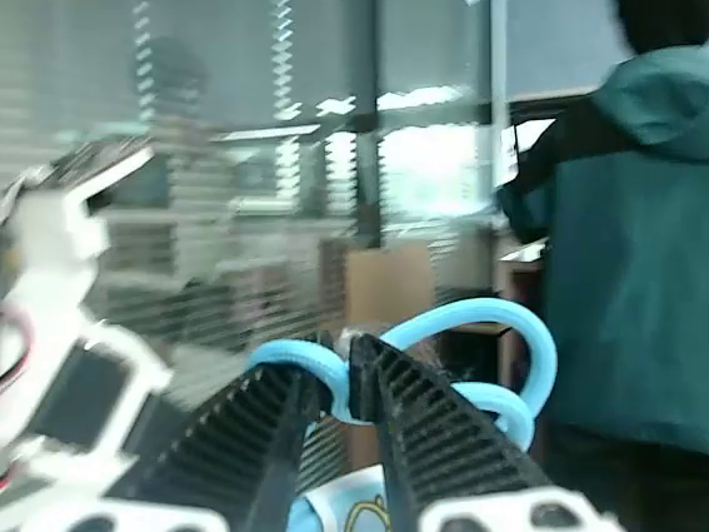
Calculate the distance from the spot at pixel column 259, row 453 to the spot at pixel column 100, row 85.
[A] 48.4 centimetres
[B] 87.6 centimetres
B
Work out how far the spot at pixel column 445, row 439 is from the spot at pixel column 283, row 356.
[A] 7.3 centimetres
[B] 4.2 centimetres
B
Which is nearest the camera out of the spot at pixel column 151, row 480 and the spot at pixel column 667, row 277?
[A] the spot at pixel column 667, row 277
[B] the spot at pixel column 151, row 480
B
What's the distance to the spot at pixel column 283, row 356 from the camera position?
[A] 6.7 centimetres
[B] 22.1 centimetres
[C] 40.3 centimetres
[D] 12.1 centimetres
D
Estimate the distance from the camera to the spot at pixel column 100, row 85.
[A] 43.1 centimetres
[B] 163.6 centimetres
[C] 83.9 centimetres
C
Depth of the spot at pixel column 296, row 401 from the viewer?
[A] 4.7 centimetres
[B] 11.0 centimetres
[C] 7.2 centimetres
B
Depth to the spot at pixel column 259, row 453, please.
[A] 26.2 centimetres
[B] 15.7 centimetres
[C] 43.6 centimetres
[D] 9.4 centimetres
D
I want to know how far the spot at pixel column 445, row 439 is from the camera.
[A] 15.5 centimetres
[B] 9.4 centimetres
B
